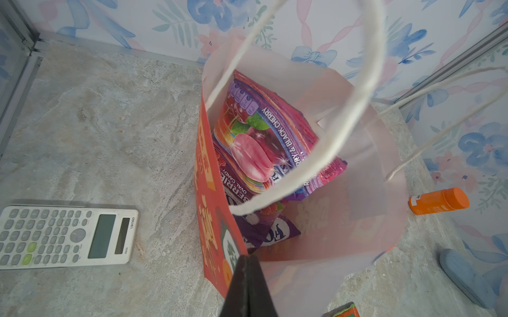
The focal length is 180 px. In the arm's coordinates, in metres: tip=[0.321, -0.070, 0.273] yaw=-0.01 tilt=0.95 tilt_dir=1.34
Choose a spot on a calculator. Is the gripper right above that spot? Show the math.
Calculator: at (48, 237)
Where the gripper would land: (231, 262)
Offset right in the image ≈ -0.223 m
Offset up in the image ≈ 0.027 m
Image right, in the arm's axes = (cos(yaw), sin(yaw)) = (cos(-0.01), sin(-0.01)) = (1.000, -0.010)
Image up, in the arm's axes = (-sin(yaw), cos(yaw)) = (0.010, 1.000)
Move = offset right × image right + offset up × image up = -0.223 × (1.000, -0.010) + 0.027 × (0.010, 1.000) = (-0.223, 0.029) m
New position = tip + move = (0.321, -0.070) + (-0.223, 0.029) = (0.098, -0.041) m
Length of the move = √((-0.223)² + 0.029²) = 0.225 m
Lined up (within 0.02 m)? 0.225 ≥ 0.02, so no
